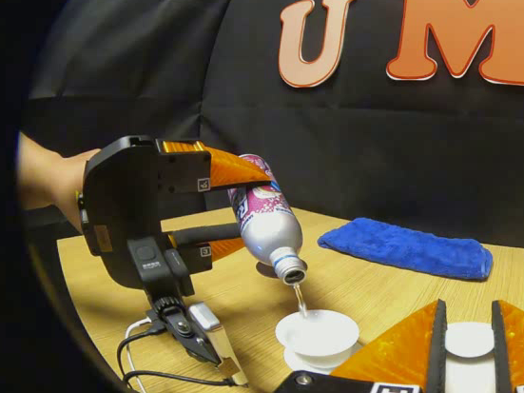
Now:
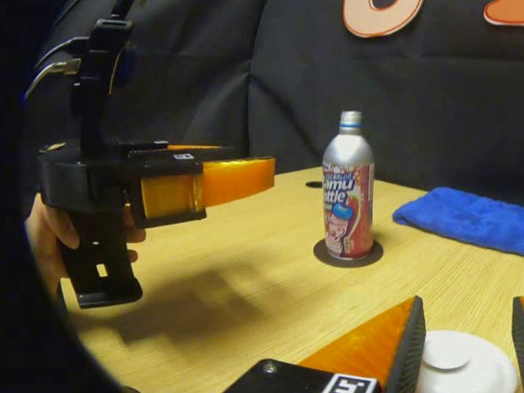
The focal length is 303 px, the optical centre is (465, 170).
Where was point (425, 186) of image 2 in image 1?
[347, 216]
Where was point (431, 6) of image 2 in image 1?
[347, 60]
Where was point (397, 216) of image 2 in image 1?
[321, 241]
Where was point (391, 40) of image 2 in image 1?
[316, 91]
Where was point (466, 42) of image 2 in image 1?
[374, 94]
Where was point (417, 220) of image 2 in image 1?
[336, 244]
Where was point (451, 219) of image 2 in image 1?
[362, 243]
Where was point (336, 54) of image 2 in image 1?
[272, 100]
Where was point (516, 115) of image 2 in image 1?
[413, 156]
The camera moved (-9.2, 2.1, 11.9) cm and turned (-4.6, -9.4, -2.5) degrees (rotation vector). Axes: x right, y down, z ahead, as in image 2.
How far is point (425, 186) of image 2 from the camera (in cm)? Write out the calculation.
In image 1: (347, 216)
Lens distortion: too large to triangulate
Depth ~ 64.3 cm
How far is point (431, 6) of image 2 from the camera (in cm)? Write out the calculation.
In image 1: (347, 60)
Lens distortion: too large to triangulate
Depth ~ 52.0 cm
